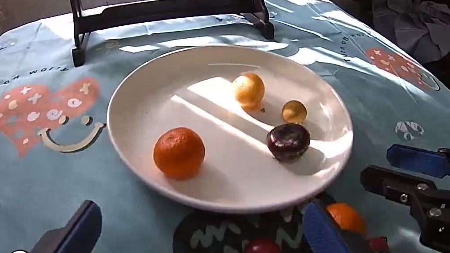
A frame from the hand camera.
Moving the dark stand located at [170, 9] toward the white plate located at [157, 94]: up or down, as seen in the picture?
Down.
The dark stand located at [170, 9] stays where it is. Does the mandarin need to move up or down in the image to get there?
Up.
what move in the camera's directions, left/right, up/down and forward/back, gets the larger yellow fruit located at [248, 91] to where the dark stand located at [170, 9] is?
Left 10.7 centimetres; up 17.8 centimetres; forward 17.9 centimetres.
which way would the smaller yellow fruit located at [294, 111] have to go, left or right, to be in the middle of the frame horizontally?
Left.
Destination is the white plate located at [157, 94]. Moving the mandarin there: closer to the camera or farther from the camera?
Farther.
